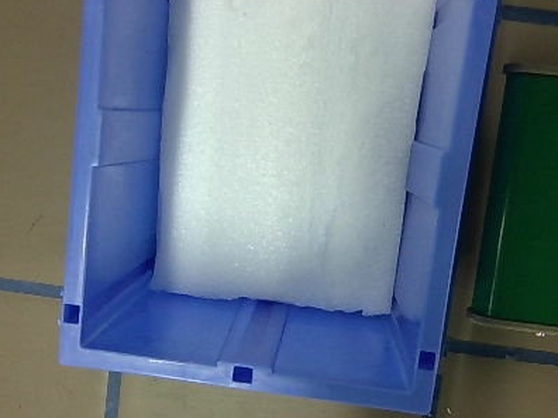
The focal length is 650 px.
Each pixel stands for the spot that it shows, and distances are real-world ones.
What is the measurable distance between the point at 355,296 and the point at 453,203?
0.455 ft

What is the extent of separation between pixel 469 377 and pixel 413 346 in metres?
0.155

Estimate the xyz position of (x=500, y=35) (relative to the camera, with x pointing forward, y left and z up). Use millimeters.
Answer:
(449, -152, 119)

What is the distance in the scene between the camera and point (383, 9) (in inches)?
16.63

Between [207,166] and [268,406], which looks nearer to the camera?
[207,166]

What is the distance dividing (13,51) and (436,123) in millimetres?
306

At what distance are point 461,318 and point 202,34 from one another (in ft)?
0.888

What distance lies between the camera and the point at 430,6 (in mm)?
420

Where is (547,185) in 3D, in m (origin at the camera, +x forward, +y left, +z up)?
(0.388, -0.160, 0.014)

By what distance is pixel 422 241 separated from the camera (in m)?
0.367

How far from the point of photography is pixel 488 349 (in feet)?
1.557

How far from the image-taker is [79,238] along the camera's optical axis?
1.131 feet

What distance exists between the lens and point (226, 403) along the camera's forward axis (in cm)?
49.5

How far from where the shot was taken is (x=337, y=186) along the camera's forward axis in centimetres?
43.8

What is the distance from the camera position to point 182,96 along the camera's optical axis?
1.435 feet

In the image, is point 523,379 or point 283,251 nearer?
point 283,251

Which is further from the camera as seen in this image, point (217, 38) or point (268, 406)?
point (268, 406)

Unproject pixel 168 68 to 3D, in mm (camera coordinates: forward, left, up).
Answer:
(436, 73, 94)

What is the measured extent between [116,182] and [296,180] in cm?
12.3

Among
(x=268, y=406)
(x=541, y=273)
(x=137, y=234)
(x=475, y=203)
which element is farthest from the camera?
(x=268, y=406)

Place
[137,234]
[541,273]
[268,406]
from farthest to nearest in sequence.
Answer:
[268,406] → [137,234] → [541,273]

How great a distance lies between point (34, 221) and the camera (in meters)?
0.488

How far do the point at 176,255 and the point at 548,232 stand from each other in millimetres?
240
